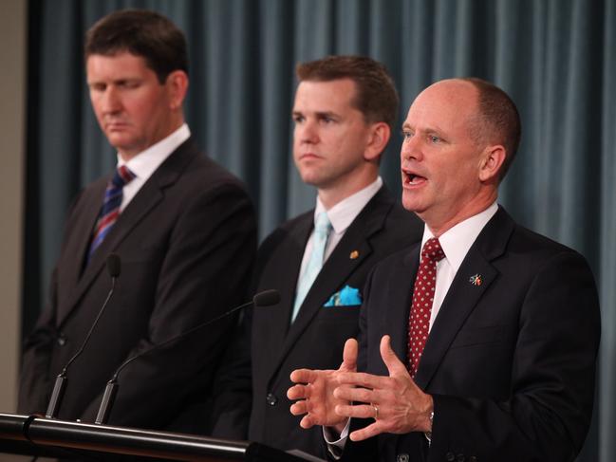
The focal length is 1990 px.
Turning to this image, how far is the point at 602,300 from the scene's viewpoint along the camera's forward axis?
7027 mm

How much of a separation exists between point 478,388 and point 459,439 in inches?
13.0

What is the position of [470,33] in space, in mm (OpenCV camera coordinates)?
(631, -767, 7750)

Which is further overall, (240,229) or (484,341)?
(240,229)

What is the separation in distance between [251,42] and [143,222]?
251cm

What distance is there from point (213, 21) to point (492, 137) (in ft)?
14.1

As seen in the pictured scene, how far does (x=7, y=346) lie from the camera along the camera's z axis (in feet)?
33.0

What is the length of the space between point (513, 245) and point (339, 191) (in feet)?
5.32

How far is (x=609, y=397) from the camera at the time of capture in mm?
6844

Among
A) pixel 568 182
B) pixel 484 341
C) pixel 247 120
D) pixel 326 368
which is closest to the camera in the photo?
pixel 484 341

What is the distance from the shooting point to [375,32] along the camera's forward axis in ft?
27.3

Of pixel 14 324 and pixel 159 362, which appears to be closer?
pixel 159 362

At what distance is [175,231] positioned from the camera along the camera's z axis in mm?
6754

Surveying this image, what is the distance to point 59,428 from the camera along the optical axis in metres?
4.26

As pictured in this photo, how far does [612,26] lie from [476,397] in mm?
2581

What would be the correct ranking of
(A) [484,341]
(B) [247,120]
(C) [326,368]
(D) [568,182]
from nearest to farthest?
(A) [484,341], (C) [326,368], (D) [568,182], (B) [247,120]

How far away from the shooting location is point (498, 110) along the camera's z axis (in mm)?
5348

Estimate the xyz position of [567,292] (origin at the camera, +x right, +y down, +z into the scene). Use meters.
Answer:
(0.62, 0.15, 4.75)

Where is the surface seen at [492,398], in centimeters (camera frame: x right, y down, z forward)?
(45, 41, 483)

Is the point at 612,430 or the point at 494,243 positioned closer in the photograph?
the point at 494,243

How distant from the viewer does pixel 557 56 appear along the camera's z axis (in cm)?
731

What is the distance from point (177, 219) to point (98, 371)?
59cm

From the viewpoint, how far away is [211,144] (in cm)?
943
